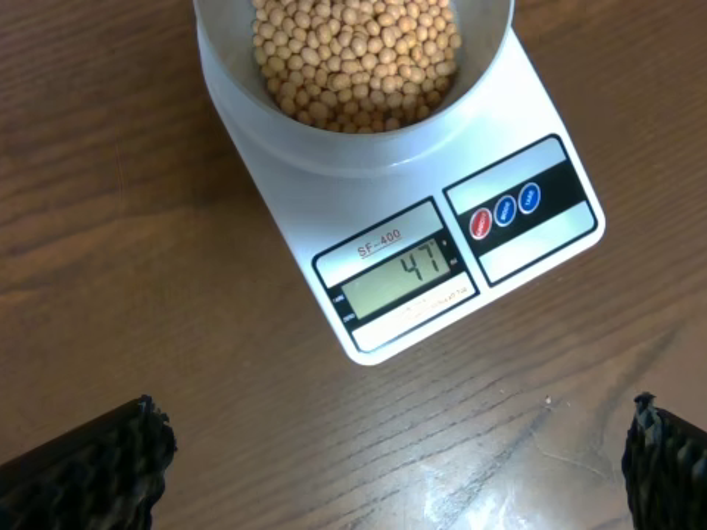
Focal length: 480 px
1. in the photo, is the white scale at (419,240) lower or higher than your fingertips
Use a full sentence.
The white scale at (419,240) is higher in the photo.
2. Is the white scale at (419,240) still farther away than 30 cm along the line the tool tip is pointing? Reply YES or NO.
NO
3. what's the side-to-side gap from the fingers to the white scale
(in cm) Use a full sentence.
The off-center distance of the white scale from the gripper centerline is 0.9 cm right.
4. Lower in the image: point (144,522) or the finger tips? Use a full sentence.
In the image, point (144,522) appears lower than the finger tips.
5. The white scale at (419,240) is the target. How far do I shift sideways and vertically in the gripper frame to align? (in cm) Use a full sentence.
To center the white scale at (419,240) on the tool axis, the gripper moves 0.9 cm right and 2.1 cm down.
